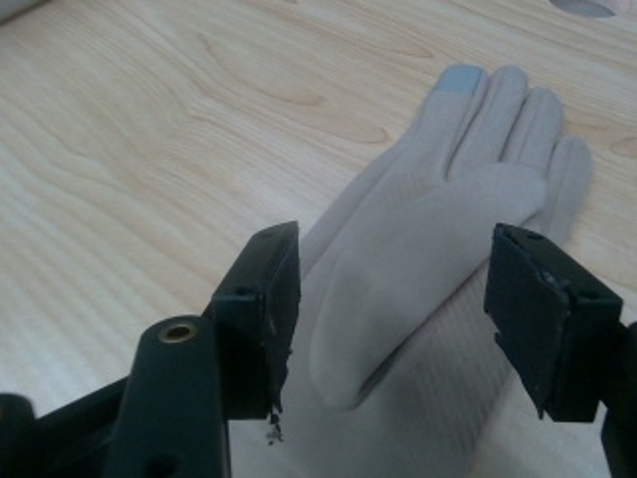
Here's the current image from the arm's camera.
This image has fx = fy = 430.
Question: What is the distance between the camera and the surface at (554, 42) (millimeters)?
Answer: About 222 mm.

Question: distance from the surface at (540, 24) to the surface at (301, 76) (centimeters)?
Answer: About 13.6 cm.

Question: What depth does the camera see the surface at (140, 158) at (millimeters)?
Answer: About 210 mm.

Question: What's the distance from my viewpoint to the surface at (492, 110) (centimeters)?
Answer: About 17.5 cm.

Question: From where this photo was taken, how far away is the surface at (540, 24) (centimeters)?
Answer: About 23.0 cm.

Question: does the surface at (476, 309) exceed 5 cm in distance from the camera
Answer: Yep.

